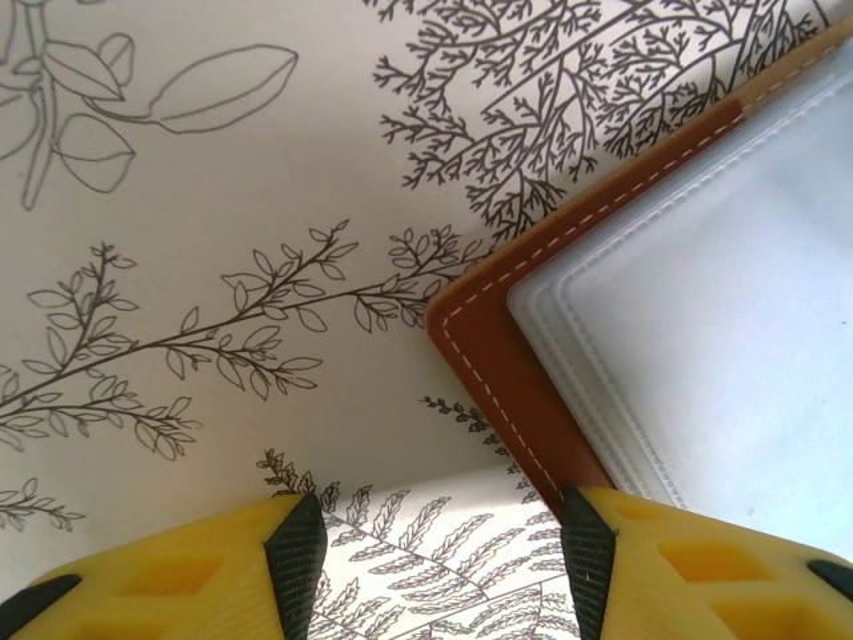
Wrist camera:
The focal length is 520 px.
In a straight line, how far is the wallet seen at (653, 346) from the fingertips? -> 0.047 meters.
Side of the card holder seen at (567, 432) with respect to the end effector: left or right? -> Right.
